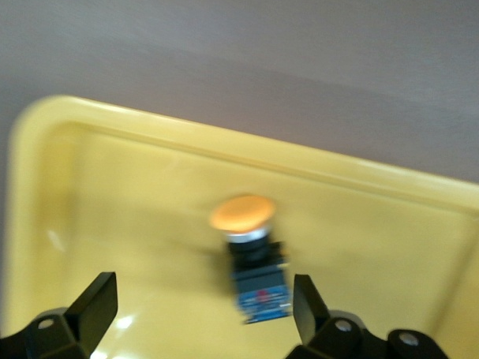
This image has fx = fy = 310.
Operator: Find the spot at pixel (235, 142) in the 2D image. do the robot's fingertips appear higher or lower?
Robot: Lower
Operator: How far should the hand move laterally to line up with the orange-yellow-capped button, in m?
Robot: 0.019 metres right
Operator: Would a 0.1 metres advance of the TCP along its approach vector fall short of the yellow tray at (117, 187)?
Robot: Nope
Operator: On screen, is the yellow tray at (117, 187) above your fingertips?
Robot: Yep
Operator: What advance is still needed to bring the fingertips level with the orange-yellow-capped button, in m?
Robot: Approximately 0.038 metres
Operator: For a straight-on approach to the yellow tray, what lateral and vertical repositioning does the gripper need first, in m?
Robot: 0.065 metres left, 0.043 metres up
